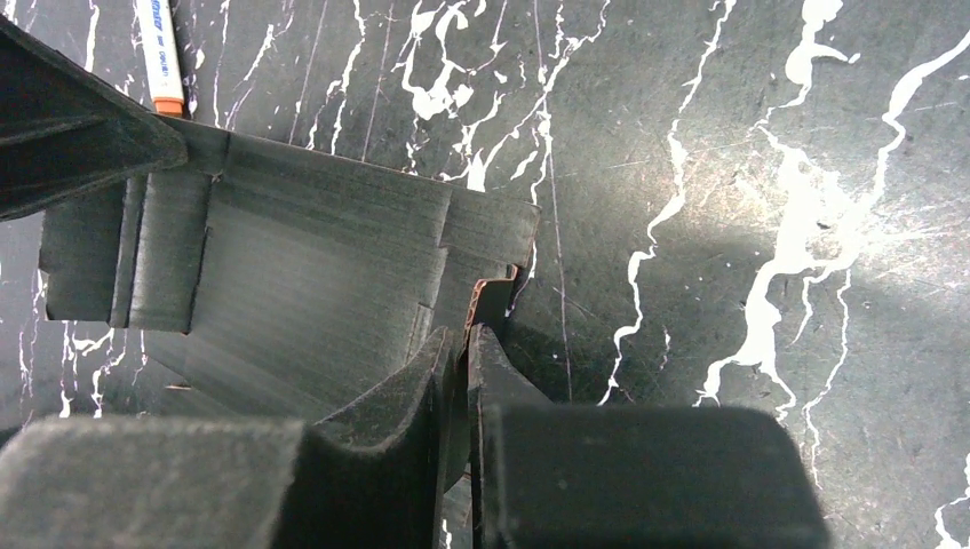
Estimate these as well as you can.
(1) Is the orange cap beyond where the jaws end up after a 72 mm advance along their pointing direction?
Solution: Yes.
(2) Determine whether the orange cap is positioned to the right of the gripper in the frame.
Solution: No.
